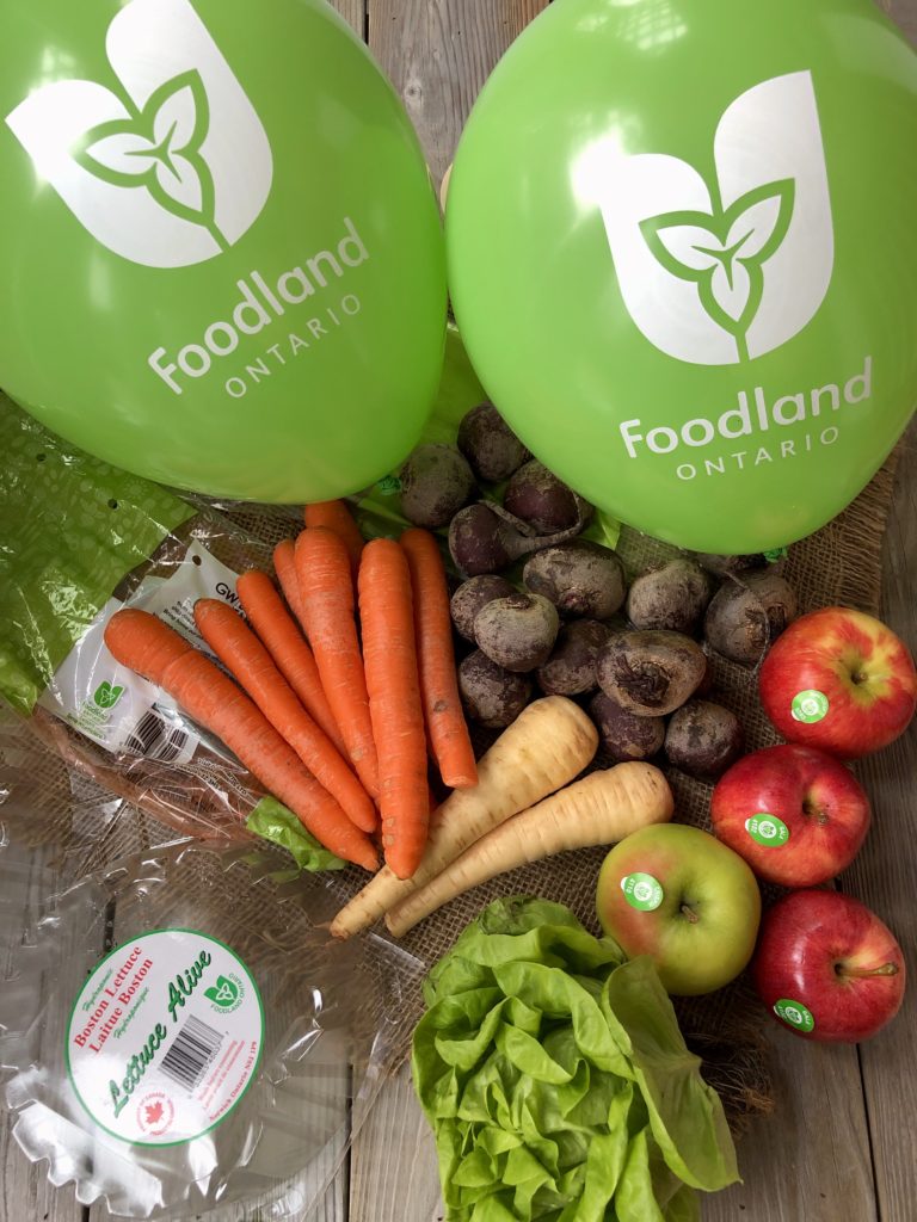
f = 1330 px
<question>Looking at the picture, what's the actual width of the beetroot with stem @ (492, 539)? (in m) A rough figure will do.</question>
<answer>0.04</answer>
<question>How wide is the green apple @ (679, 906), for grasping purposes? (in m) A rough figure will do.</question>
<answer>0.08</answer>
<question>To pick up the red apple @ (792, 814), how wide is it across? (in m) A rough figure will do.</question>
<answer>0.07</answer>
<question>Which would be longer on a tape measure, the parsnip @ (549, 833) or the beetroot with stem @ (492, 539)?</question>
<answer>parsnip</answer>
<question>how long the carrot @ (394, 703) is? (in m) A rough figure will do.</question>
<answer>0.17</answer>
